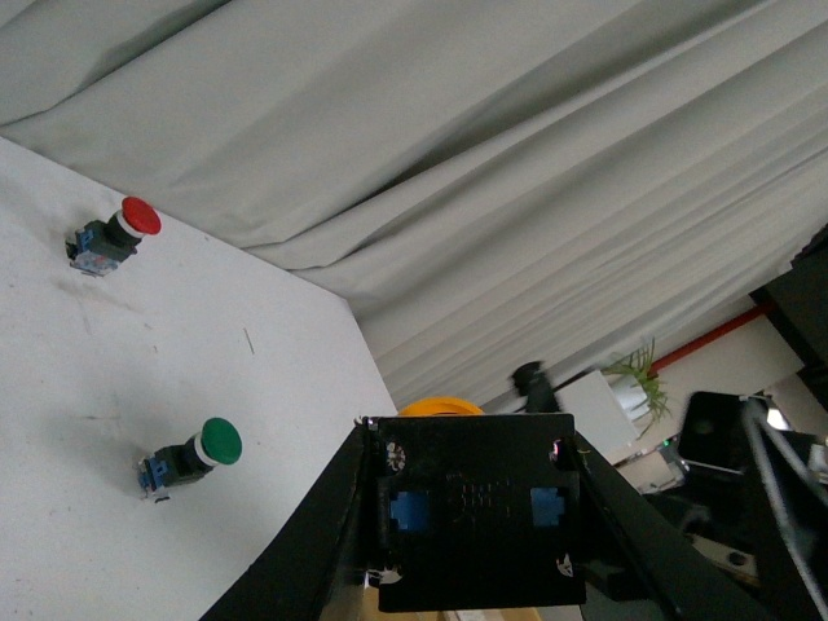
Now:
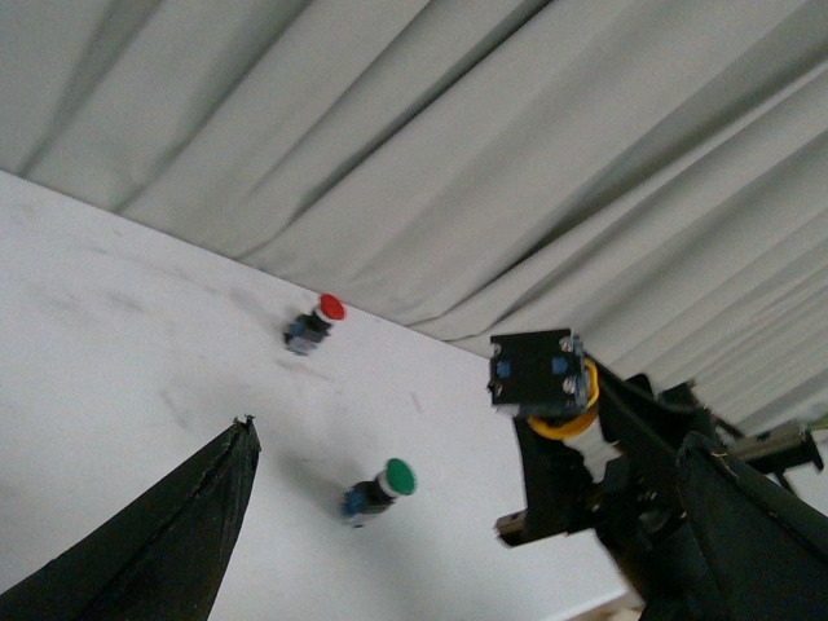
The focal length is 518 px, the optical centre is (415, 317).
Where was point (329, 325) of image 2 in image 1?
[136, 239]
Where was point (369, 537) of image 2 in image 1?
[176, 511]
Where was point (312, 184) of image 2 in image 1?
[117, 36]
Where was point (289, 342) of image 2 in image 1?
[75, 256]
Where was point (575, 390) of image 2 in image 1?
moved
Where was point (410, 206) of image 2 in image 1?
[259, 98]
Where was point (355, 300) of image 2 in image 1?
[177, 210]
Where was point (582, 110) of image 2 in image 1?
[477, 20]
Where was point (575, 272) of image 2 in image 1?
[438, 209]
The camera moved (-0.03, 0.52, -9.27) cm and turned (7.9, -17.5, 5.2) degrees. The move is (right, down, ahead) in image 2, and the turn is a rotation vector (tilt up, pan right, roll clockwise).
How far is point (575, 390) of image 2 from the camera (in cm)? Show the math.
Same point in image 1: it moved, so can't triangulate
Estimated depth ~ 22.7 cm
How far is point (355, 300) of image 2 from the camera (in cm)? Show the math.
Same point in image 1: (177, 210)
Lens distortion: small
Corrected for the turn = (177, 210) rotated by (-7.9, 17.5, -5.2) degrees = (347, 302)
Parallax in x = 347 - 355 = -8 px, too small to triangulate
Estimated depth ~ 77.3 cm
